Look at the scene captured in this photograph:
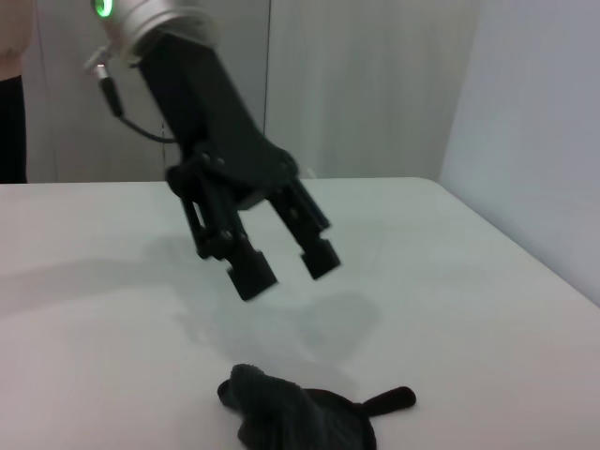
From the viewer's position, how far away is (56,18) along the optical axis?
1.446m

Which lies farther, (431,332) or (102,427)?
(431,332)

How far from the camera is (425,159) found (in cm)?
100.6

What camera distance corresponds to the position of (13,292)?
45.8 cm

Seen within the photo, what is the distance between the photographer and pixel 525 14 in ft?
2.138

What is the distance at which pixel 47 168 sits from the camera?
5.367 feet

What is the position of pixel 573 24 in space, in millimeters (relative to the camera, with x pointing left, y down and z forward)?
(-273, -207, 585)

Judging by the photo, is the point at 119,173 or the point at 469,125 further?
the point at 119,173

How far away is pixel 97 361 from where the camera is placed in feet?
1.309

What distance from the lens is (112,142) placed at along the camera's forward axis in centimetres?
159.0

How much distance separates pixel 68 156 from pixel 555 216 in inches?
54.55

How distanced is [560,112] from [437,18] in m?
0.415

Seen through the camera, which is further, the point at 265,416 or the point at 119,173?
the point at 119,173

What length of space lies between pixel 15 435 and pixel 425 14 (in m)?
0.886

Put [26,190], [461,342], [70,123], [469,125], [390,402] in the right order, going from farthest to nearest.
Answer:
[70,123], [469,125], [26,190], [461,342], [390,402]

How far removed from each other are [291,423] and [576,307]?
33.9cm

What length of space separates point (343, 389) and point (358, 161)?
2.841ft

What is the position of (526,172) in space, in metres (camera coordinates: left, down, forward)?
(-0.251, -0.061, 0.651)

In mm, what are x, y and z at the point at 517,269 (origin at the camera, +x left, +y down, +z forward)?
(-221, 45, 599)

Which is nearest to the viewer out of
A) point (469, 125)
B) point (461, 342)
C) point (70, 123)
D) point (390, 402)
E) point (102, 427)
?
point (102, 427)

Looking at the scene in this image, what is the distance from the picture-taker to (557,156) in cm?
60.6

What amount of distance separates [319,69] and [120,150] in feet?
2.054

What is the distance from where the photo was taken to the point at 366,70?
45.66 inches
